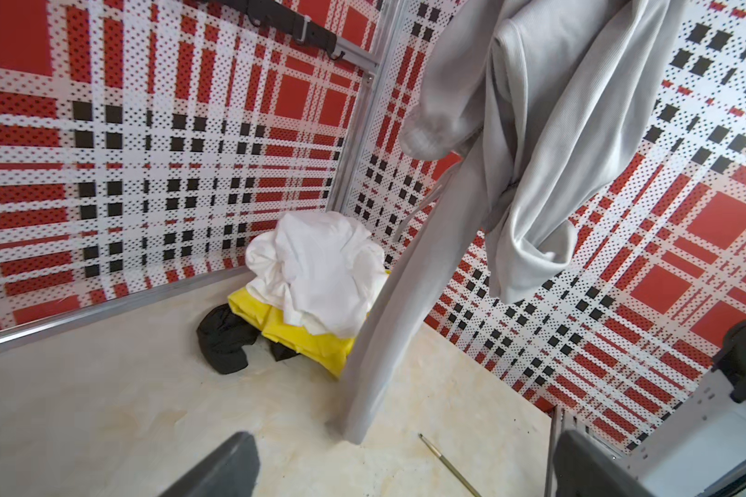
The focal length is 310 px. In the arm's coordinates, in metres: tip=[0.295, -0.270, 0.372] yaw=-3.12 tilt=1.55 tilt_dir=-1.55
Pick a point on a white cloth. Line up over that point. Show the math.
White cloth: pixel (320, 267)
Where the gripper would land: below the image
Gap right in the image ≈ -0.077 m
Gap up in the image ≈ 0.396 m
Image right, in the arm's axes = (cos(yaw), sin(yaw)) = (cos(-3.12), sin(-3.12)) = (-1.000, -0.022)
Image up, in the arm's axes = (-sin(yaw), cos(yaw)) = (0.022, -1.000)
Move = gap right · image right + gap up · image up = -0.077 · (-1.000, -0.022) + 0.396 · (0.022, -1.000) = (0.086, -0.394) m
Target = tip + move = (0.295, -0.270) + (0.086, -0.394) = (0.381, -0.664) m
Distance to move = √(0.086² + (-0.394)²) = 0.403 m
Lined up already (within 0.02 m)? 0.403 ≥ 0.02, so no
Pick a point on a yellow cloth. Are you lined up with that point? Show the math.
Yellow cloth: pixel (301, 334)
Where the gripper would land: below the image
Gap right in the image ≈ -0.078 m
Gap up in the image ≈ 0.340 m
Image right, in the arm's axes = (cos(yaw), sin(yaw)) = (cos(-3.12), sin(-3.12)) = (-1.000, -0.022)
Image up, in the arm's axes = (-sin(yaw), cos(yaw)) = (0.022, -1.000)
Move = gap right · image right + gap up · image up = -0.078 · (-1.000, -0.022) + 0.340 · (0.022, -1.000) = (0.085, -0.338) m
Target = tip + move = (0.295, -0.270) + (0.085, -0.338) = (0.380, -0.608) m
Distance to move = √(0.085² + (-0.338)²) = 0.349 m
Lined up (within 0.02 m)? 0.349 ≥ 0.02, so no
